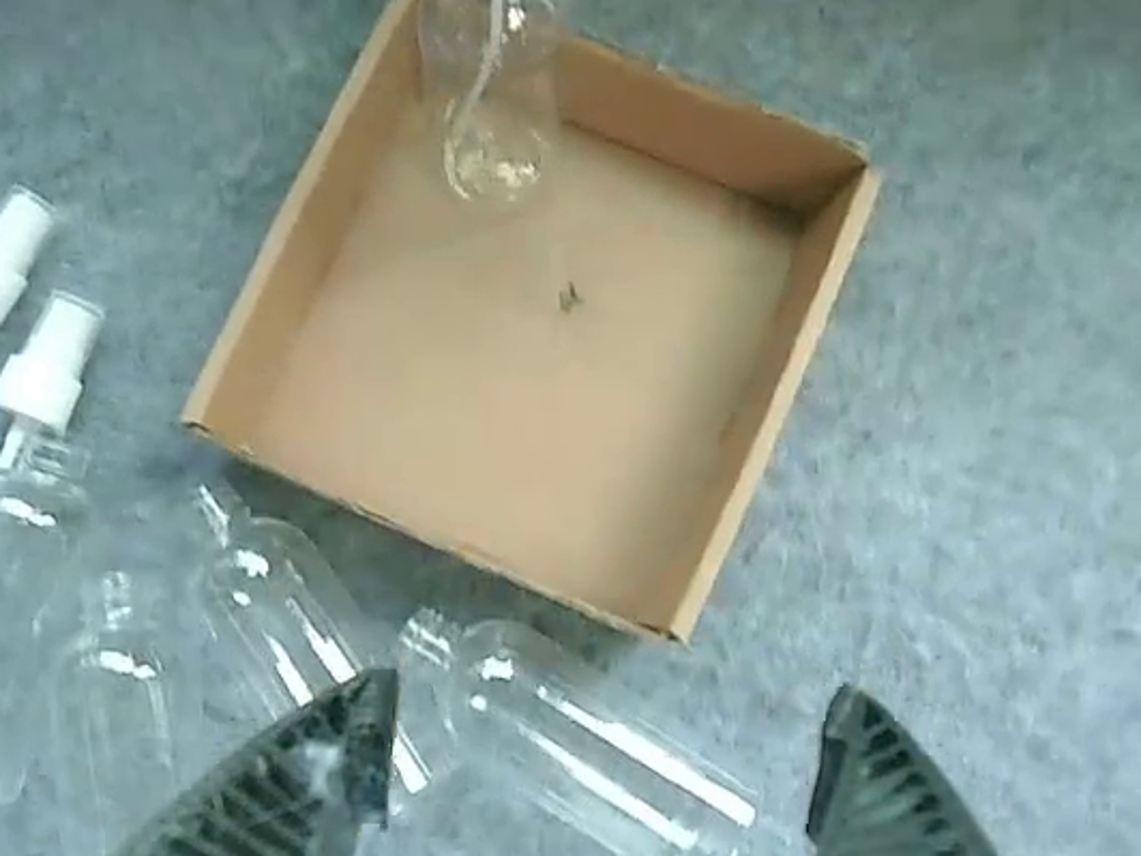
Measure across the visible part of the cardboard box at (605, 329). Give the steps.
Physical size ~ 15.2 cm
Endpoints: (292, 191), (787, 409)
Size in pixels = sqrt((787 - 292)**2 + (409 - 191)**2) = 541 px
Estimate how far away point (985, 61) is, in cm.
32.5
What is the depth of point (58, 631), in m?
0.300
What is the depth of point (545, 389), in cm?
30.9
